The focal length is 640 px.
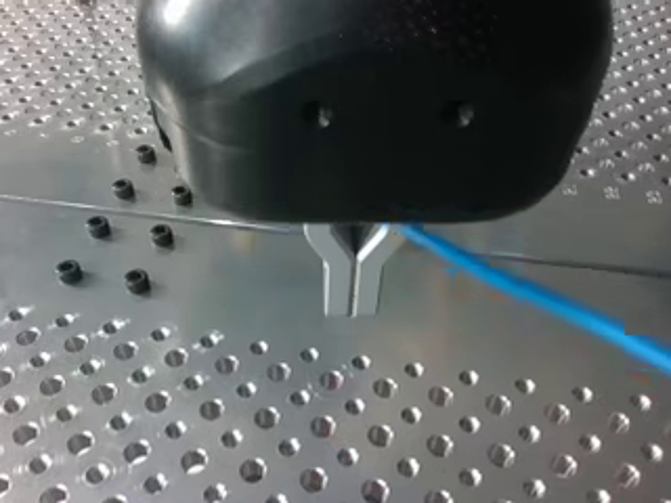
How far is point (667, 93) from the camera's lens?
396mm

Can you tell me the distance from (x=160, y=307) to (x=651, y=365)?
0.192 meters

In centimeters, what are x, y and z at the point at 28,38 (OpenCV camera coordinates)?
(-21.2, -14.7, 43.7)

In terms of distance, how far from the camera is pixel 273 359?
0.791ft

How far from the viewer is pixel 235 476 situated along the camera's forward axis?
8.09 inches

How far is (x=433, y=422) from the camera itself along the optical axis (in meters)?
0.223

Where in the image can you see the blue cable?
(569, 315)

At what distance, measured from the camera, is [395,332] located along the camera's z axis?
0.253 m

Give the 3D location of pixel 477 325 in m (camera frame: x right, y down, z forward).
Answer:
(0.056, 0.030, 0.257)

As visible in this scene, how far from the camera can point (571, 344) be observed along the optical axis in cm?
25.1

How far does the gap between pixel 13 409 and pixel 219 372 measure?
2.88 inches

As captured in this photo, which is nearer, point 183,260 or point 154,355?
point 154,355

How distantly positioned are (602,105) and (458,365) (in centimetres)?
22.0

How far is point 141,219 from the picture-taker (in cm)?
29.9

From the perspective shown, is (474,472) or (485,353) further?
(485,353)

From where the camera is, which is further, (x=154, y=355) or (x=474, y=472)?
(x=154, y=355)

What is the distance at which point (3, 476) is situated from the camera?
202 millimetres
